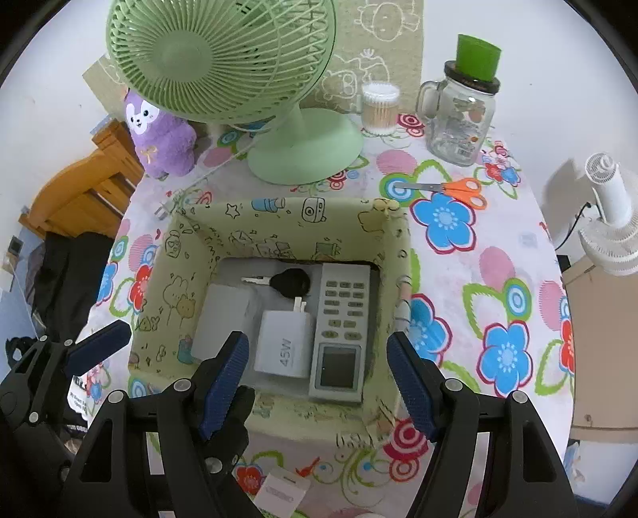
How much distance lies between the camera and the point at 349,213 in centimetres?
16.5

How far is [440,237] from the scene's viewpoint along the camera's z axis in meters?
0.25

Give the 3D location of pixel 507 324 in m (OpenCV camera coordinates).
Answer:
(0.201, 0.054, 0.199)

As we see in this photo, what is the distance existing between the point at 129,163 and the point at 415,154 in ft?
1.82

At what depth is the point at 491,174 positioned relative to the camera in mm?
272

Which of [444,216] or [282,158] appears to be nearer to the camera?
[444,216]

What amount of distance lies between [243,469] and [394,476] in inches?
5.90

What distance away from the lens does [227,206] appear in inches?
7.12

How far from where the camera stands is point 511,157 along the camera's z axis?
0.915ft

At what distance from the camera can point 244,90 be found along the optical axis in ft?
0.49

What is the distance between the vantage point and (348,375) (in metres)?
0.19

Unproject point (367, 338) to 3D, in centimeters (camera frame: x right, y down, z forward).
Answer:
(4.2, 5.5, 19.6)

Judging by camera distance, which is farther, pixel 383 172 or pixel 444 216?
pixel 383 172

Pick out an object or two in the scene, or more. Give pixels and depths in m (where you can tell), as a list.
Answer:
- fabric box [279, 215]: 0.179 m
- small white box [282, 492]

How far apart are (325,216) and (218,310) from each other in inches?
5.11

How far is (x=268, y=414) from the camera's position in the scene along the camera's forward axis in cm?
12.8

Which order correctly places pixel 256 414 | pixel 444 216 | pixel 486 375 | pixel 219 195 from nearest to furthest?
pixel 256 414
pixel 486 375
pixel 444 216
pixel 219 195

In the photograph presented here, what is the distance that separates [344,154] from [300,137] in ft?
0.22
